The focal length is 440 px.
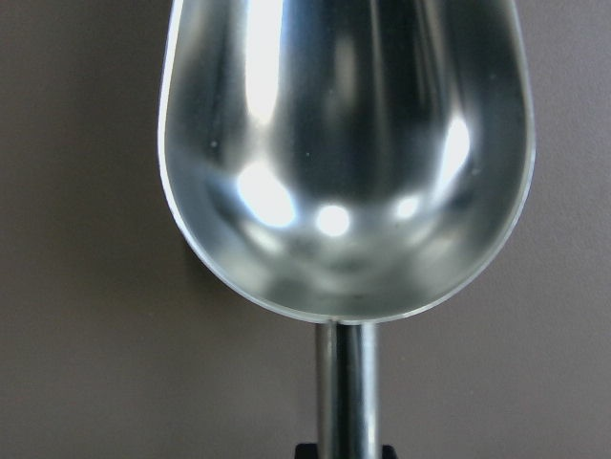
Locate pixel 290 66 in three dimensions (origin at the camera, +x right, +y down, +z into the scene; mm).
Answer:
(-5, -47, 129)

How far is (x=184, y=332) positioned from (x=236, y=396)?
3.3 centimetres

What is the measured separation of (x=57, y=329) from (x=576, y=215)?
203 mm

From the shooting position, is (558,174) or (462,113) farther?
(558,174)

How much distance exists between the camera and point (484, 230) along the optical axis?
12.7 cm

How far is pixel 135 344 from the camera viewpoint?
0.567 feet

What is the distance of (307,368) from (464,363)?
62mm

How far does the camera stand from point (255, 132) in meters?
0.128

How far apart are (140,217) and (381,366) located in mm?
109

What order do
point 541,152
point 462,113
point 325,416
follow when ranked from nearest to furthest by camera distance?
point 325,416 < point 462,113 < point 541,152

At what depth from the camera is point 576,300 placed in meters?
0.172

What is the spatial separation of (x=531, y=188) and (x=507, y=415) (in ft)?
0.303

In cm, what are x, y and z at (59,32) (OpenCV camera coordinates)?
(-8.6, -6.8, 15.3)

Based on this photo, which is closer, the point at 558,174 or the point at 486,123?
the point at 486,123

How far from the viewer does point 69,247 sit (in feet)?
0.544

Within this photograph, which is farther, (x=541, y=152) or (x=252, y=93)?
(x=541, y=152)

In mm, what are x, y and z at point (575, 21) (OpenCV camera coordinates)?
(94, -72, 154)

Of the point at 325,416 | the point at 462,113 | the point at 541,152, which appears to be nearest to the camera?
the point at 325,416

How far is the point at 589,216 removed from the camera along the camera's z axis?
0.544 feet

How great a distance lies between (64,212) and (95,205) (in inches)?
0.48

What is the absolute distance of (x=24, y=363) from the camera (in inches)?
6.84

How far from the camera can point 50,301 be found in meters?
0.169

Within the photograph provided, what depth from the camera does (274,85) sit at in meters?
0.128
